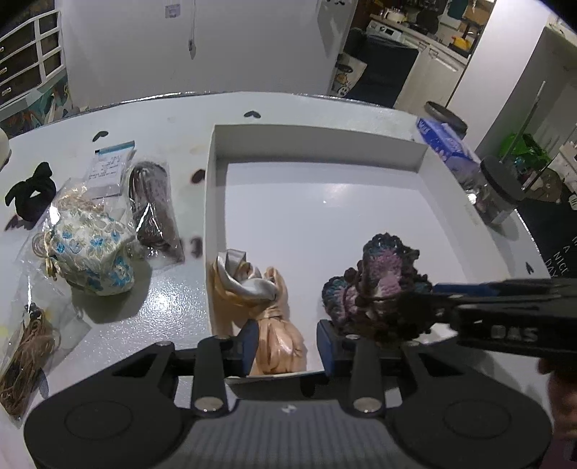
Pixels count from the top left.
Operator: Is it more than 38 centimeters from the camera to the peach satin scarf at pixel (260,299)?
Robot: no
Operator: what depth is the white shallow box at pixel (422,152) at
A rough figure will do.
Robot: 35 centimeters
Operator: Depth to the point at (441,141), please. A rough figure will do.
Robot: 36 centimeters
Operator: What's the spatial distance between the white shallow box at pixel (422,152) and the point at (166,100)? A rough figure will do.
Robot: 45 centimeters
